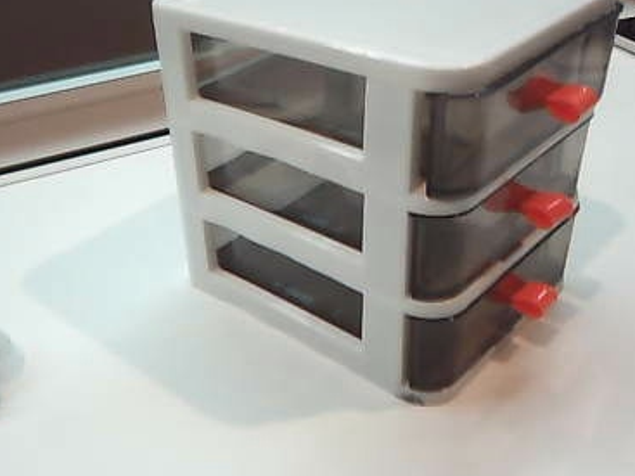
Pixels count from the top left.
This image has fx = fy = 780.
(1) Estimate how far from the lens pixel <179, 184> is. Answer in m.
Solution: Roughly 0.393 metres.
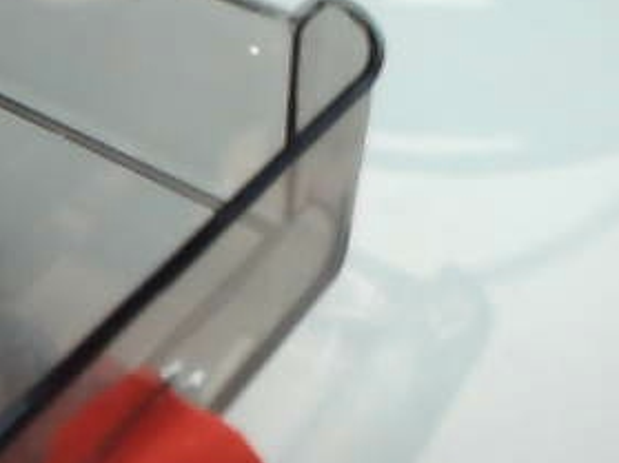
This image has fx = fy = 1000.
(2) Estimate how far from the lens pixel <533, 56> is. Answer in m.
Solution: Roughly 0.303 metres.
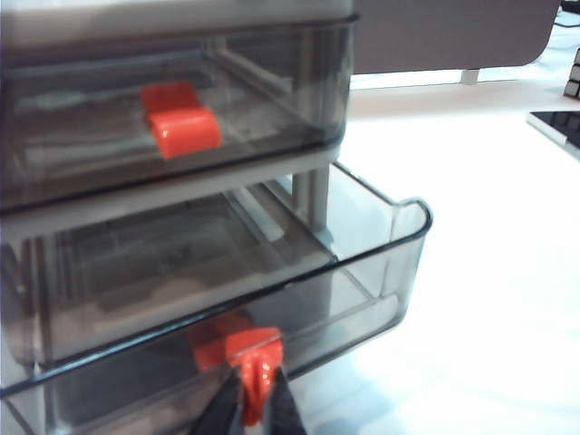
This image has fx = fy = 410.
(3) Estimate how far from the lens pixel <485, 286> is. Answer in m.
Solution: Roughly 0.240 metres.
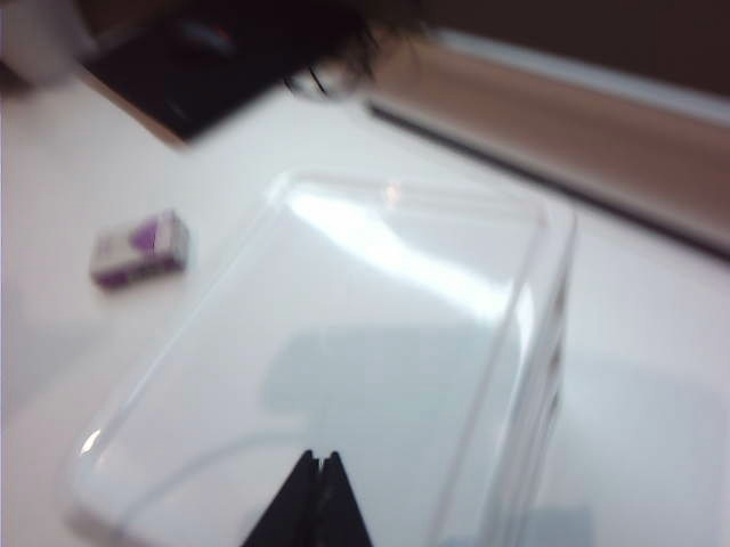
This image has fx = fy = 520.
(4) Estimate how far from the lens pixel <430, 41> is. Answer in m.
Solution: Roughly 0.639 metres.
